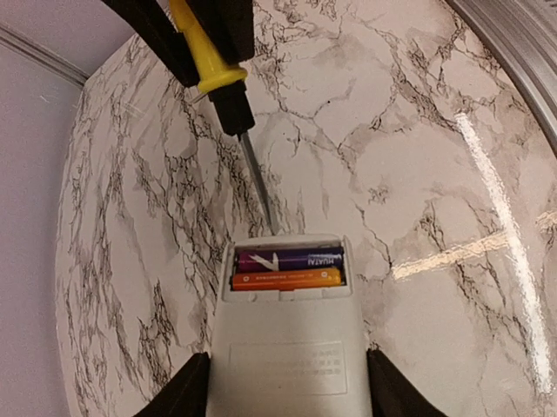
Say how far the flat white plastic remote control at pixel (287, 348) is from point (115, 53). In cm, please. 73.0 centimeters
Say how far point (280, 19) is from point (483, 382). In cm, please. 41.3 centimeters
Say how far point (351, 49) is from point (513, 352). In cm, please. 29.1 centimeters
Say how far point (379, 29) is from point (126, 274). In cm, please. 39.4 centimeters
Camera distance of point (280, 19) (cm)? 30.7 centimeters
